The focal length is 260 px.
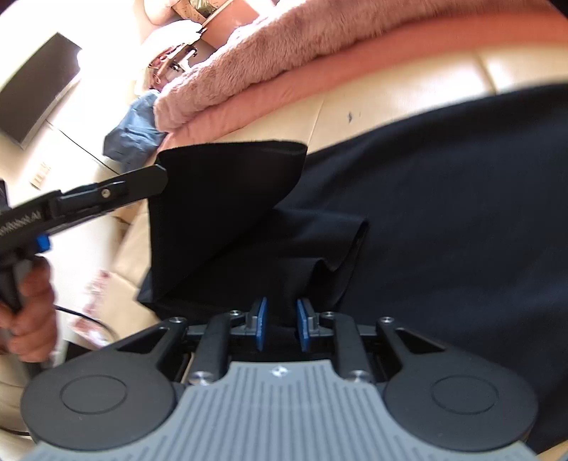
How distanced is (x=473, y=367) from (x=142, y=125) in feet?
5.092

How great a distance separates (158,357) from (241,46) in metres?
0.489

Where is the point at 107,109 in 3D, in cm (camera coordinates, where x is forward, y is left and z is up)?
(121.6, 107.8, 79.9)

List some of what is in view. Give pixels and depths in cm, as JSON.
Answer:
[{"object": "pants", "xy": [444, 231], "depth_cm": 12.5}]

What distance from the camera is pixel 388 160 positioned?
0.171 metres

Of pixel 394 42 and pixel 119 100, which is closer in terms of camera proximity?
pixel 394 42

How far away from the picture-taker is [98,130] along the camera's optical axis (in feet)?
3.939

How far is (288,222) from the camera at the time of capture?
19.5 cm

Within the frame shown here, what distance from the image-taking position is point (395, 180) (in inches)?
6.31

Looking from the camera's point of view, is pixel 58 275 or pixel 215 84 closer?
pixel 215 84

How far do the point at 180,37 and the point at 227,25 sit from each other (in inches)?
17.21

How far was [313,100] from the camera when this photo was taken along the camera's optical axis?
308mm

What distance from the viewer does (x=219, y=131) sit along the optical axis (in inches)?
19.65

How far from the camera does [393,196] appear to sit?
0.517 ft

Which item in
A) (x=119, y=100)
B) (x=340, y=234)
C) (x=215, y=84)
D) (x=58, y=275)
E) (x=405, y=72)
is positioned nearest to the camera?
(x=340, y=234)

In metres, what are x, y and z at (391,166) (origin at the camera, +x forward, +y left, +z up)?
(0.168, -0.075, 0.050)

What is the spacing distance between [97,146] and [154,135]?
1.305 ft

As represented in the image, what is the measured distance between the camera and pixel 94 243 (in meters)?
1.175
